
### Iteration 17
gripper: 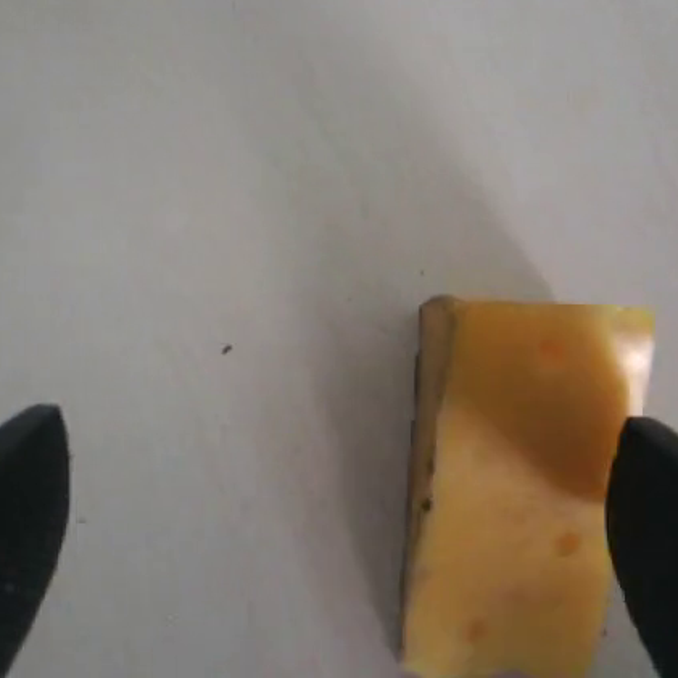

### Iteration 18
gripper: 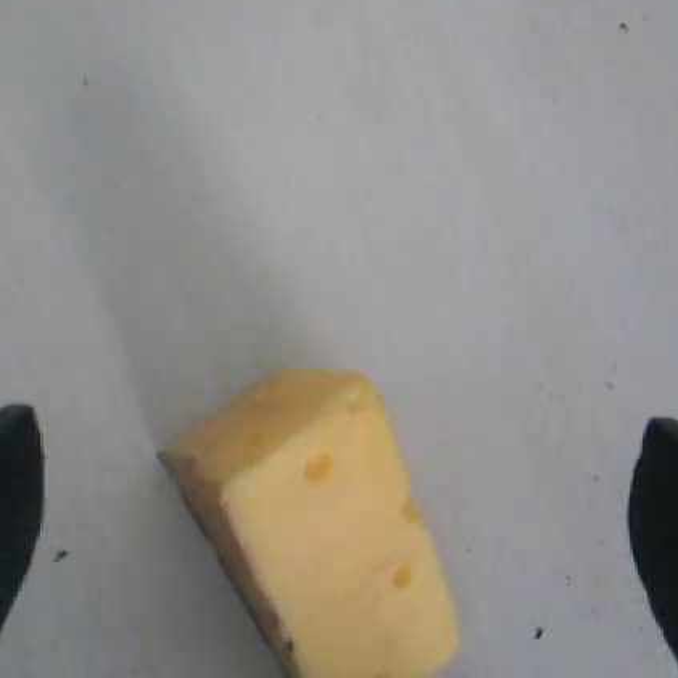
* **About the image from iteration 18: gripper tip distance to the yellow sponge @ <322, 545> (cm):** 1.8
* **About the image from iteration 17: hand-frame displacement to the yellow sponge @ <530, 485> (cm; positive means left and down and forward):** (-2.8, +0.5, +0.3)
